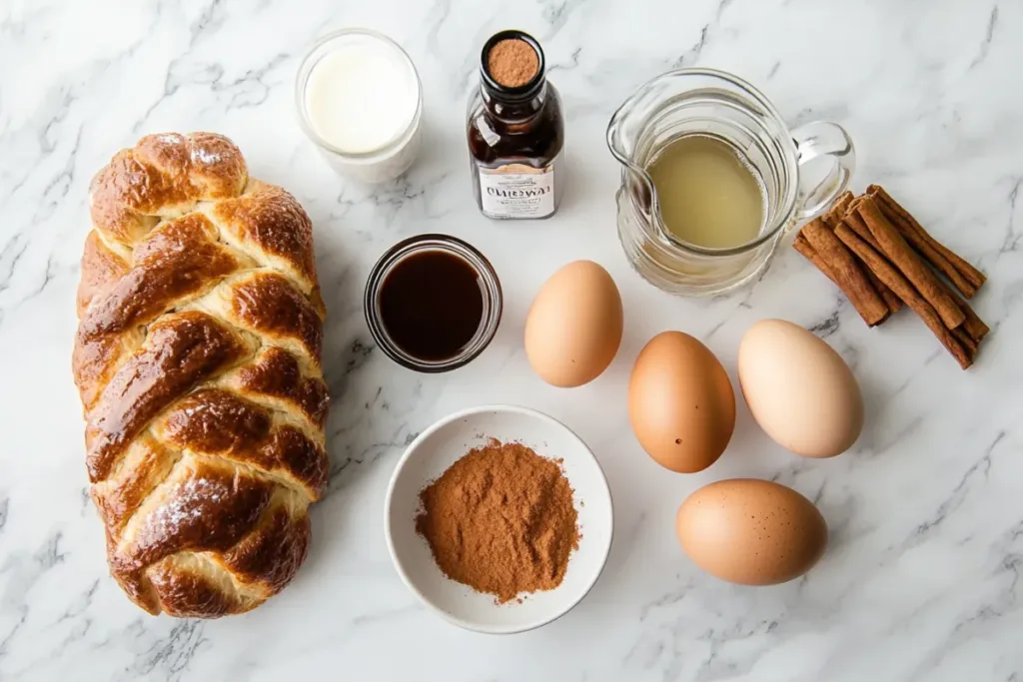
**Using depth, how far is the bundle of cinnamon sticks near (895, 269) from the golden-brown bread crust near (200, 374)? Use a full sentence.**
distance from the bundle of cinnamon sticks near (895, 269) to the golden-brown bread crust near (200, 374) is roughly 0.286 m

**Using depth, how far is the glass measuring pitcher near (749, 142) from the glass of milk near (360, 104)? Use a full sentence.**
distance from the glass measuring pitcher near (749, 142) to the glass of milk near (360, 104) is roughly 0.159 m

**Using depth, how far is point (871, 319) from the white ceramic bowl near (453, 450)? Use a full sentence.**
distance from point (871, 319) to the white ceramic bowl near (453, 450) is roughly 0.184 m

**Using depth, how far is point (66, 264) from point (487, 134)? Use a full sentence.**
distance from point (66, 264) to point (487, 134) is roughly 0.203 m

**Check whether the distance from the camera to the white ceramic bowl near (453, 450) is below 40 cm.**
no

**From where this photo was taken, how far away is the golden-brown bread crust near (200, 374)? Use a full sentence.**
The camera sees the golden-brown bread crust near (200, 374) at a depth of 0.475 m.

